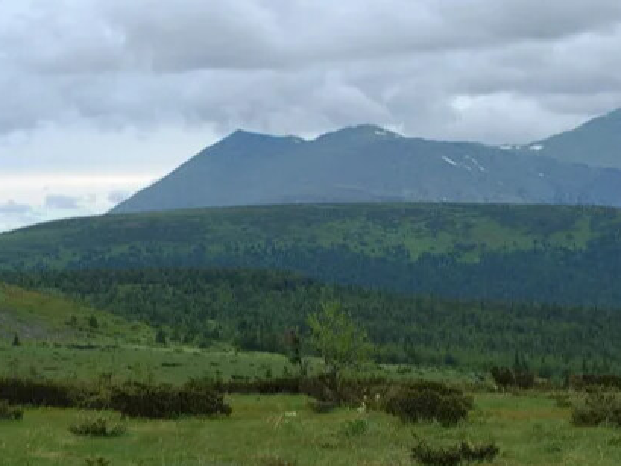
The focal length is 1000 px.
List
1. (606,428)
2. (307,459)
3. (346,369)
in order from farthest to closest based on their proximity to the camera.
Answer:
(346,369)
(606,428)
(307,459)

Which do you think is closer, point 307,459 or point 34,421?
point 307,459

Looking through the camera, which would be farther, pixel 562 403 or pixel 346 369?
pixel 346 369

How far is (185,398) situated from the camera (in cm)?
3763

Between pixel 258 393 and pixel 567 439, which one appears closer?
pixel 567 439

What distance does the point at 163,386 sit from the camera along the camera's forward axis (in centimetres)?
3954

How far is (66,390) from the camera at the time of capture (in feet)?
135

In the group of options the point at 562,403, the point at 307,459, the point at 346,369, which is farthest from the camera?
the point at 346,369

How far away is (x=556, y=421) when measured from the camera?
1394 inches

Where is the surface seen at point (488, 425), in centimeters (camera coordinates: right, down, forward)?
(614, 667, 3438)

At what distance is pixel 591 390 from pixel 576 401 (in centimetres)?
673

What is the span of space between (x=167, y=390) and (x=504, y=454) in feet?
49.5

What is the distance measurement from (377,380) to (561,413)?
14841mm

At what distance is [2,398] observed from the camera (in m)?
40.5

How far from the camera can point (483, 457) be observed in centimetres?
2684

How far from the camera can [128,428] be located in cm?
3322

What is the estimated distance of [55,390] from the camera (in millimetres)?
41093

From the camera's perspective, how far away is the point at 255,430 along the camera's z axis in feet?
110

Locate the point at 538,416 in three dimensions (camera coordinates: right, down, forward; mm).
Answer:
(8516, 6885, 37297)

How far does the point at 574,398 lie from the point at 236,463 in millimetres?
20103

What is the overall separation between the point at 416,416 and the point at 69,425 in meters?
12.1

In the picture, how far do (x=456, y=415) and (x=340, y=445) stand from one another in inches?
280

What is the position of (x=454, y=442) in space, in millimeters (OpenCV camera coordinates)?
(4310, 6270, 29683)
